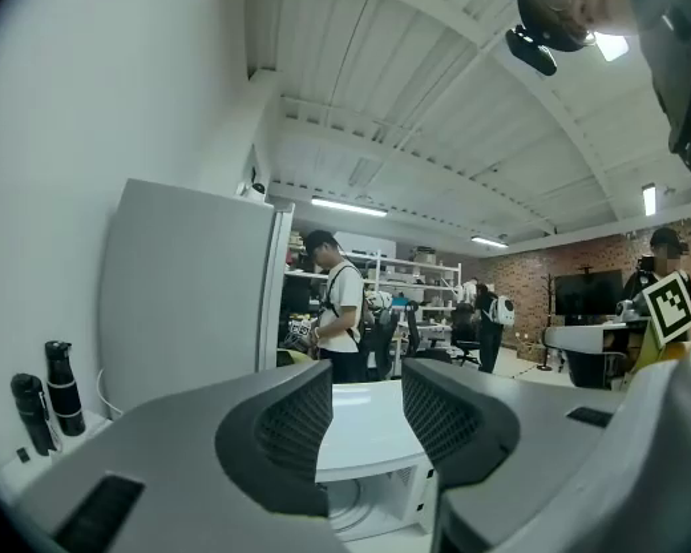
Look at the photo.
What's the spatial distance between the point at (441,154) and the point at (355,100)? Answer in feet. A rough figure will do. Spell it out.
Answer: Four feet
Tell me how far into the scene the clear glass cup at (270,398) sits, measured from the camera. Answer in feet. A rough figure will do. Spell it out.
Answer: No clear glass cup visible
